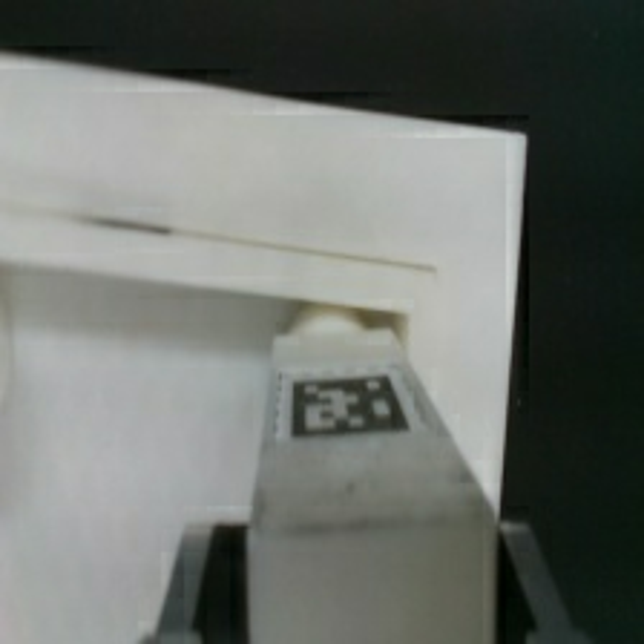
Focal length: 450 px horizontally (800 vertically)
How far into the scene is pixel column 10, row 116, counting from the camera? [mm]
roughly 114 millimeters
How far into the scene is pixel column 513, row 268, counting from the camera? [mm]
roughly 117 millimeters
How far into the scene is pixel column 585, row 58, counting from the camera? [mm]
roughly 138 millimeters
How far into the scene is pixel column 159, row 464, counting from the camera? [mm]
roughly 151 millimeters
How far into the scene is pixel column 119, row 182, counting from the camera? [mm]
roughly 116 millimeters
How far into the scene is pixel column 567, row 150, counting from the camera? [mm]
roughly 140 millimeters
